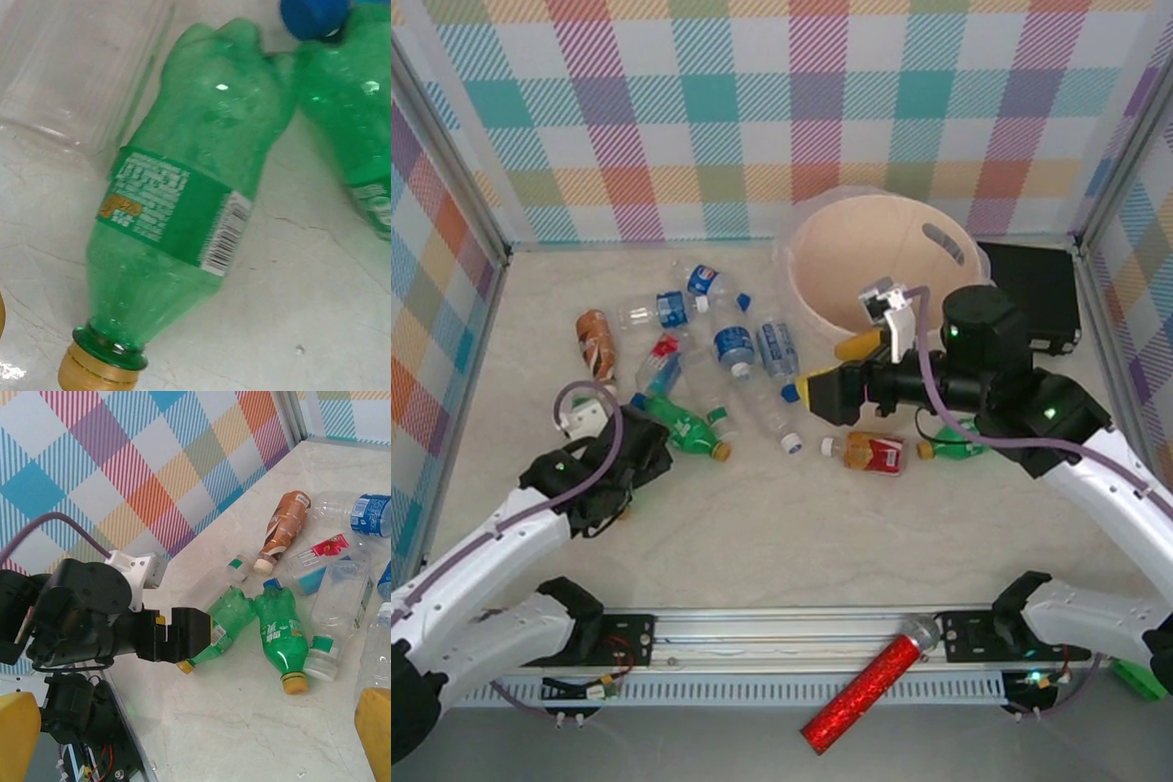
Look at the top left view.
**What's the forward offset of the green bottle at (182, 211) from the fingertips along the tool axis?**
about 0.048 m

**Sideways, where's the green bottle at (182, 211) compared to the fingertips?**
left: 0.006 m

